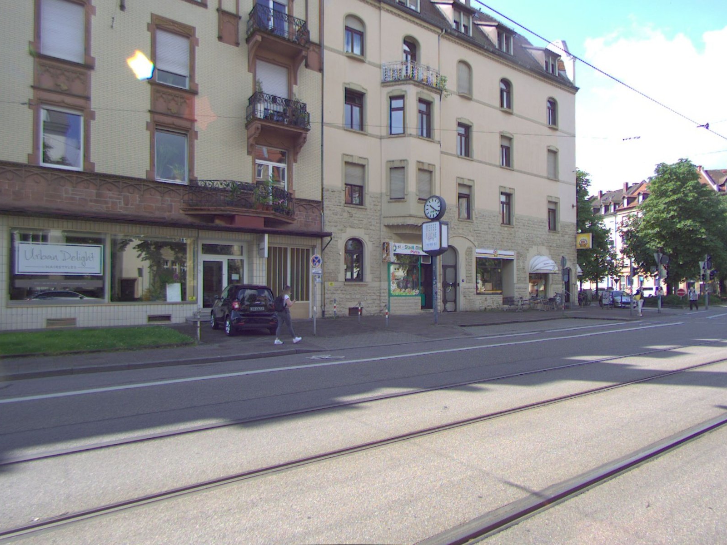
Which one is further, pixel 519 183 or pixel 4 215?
pixel 519 183

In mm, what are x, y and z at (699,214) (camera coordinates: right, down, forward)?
(32225, -5324, 43699)

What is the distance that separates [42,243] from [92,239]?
395cm

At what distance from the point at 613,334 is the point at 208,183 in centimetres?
1525

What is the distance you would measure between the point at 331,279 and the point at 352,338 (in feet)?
23.2

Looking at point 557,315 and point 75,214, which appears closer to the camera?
point 75,214

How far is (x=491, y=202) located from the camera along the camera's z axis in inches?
1077

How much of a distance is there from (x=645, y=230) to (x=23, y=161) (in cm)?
4872

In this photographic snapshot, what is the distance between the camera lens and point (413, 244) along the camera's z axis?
23.2m

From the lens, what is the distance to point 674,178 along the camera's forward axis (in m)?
42.1

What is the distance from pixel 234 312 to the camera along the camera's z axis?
44.2 ft

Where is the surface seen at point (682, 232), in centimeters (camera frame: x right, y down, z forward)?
(2954, -354, 4212)

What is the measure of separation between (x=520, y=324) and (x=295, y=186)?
37.1ft

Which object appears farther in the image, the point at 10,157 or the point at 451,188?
the point at 451,188

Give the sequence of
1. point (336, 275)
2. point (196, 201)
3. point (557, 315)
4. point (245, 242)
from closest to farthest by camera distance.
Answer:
point (196, 201) → point (245, 242) → point (336, 275) → point (557, 315)

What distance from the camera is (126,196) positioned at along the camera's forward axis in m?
15.6

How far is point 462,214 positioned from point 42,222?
66.6 feet

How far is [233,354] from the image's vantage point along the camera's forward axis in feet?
34.9

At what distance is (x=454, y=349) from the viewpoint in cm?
1109

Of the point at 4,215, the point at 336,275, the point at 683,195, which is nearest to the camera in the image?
the point at 4,215

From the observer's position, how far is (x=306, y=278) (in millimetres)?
20070

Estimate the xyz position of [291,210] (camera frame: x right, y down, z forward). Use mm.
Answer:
(-3125, -2589, 19381)

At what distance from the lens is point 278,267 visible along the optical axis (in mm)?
19246
